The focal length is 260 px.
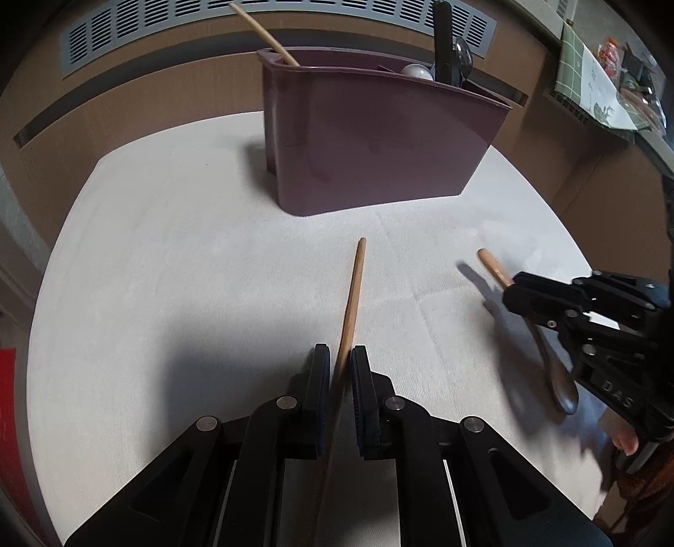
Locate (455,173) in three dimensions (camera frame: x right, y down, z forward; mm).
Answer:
(98, -93, 187)

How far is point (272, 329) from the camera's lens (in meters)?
0.129

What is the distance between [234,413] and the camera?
10.3 cm

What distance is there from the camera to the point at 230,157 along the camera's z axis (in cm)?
20.3

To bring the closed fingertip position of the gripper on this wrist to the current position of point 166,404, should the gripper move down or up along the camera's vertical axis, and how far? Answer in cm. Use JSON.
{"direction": "down", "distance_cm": 2.5}

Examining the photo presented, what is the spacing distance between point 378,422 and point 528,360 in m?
0.136

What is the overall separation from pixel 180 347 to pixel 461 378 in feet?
0.500

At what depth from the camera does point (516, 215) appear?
224 millimetres

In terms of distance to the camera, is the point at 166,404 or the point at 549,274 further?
the point at 549,274

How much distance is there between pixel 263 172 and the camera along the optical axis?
19.5cm

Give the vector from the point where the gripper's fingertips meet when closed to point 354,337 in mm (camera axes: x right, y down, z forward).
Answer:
(9, -8, 2)

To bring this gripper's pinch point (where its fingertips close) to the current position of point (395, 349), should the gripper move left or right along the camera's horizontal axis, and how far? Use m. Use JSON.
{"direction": "right", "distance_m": 0.031}

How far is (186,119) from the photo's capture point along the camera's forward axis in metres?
0.234

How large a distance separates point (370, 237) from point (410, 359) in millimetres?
84

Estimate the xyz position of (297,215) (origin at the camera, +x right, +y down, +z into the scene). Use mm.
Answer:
(-28, -47, 171)

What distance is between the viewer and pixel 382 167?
0.158 m

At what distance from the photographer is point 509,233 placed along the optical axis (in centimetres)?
20.3

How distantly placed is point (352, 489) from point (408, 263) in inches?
5.33

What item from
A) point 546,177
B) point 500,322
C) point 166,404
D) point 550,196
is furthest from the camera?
point 550,196

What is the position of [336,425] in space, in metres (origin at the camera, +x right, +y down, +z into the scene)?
(-0.001, 0.065, 0.108)

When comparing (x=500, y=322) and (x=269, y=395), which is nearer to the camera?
(x=269, y=395)

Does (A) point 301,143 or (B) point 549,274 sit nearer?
(A) point 301,143

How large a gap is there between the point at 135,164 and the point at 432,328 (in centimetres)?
31.6

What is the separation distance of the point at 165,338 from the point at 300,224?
0.111m

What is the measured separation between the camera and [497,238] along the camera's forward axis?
0.195m

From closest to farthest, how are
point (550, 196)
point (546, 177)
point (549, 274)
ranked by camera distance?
1. point (549, 274)
2. point (546, 177)
3. point (550, 196)

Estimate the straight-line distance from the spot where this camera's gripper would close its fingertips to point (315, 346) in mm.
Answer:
14
